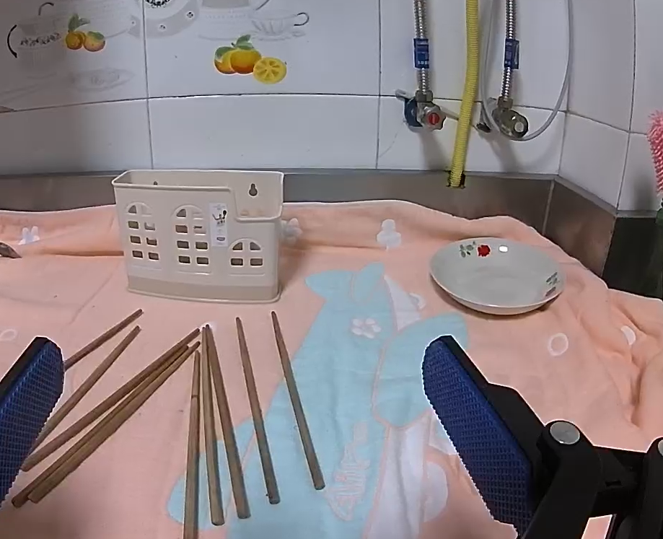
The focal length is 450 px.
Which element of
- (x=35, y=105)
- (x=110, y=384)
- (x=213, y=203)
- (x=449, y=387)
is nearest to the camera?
(x=449, y=387)

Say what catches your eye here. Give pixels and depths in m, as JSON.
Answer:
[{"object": "peach towel", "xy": [493, 361], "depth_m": 0.434}]

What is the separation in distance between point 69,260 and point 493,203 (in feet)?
2.11

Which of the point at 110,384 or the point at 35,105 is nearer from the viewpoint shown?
the point at 110,384

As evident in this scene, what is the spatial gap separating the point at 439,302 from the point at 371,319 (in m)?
0.10

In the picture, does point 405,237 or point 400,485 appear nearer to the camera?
point 400,485

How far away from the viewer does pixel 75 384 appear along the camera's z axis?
357mm

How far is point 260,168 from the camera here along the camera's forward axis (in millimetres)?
620

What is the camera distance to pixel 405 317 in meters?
0.51

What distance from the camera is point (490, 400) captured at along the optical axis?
3.41 inches

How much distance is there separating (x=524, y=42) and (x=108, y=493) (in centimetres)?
73.8

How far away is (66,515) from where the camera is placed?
9.36 inches

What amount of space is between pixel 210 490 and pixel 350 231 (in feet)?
1.40

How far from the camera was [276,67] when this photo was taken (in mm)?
555

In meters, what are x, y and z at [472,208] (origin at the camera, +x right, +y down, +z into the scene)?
(0.218, -0.087, 0.656)

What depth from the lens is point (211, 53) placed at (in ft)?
1.75

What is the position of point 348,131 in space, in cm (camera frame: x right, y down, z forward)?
(2.8, -19.3, 61.0)

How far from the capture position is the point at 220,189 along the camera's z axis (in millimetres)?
449
